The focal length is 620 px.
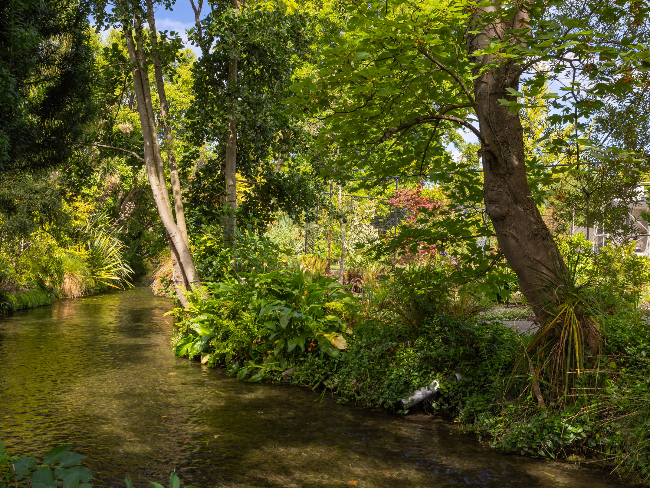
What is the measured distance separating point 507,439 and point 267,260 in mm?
5177

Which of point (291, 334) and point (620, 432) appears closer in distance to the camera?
point (620, 432)

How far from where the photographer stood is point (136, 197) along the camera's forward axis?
25465 millimetres

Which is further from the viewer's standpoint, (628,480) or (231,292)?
(231,292)

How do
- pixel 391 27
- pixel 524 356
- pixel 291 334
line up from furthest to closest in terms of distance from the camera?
pixel 291 334
pixel 524 356
pixel 391 27

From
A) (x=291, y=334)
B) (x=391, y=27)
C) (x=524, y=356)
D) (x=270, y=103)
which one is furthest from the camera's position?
(x=270, y=103)

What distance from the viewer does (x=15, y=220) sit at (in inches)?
505

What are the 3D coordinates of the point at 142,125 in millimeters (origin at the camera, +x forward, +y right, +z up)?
(10305, -3112, 2014)

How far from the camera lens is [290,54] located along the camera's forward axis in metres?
10.8

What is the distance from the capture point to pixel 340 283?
32.5 feet

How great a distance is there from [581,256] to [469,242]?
3.78ft

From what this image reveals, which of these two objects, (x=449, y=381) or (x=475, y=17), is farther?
(x=449, y=381)

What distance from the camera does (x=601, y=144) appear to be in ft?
22.0

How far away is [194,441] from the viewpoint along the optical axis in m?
5.68

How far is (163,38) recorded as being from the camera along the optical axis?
1054cm

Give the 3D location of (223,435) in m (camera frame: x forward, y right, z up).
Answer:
(5.92, -1.00, -1.86)

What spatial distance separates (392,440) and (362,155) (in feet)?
9.83

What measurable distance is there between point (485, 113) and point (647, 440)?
3.10 metres

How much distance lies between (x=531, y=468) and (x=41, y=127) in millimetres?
4607

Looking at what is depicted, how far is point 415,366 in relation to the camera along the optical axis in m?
7.16

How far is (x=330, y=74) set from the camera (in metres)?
5.96

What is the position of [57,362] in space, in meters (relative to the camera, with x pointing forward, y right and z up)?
(8.81, -3.99, -1.76)

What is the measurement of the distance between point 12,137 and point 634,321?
6316mm
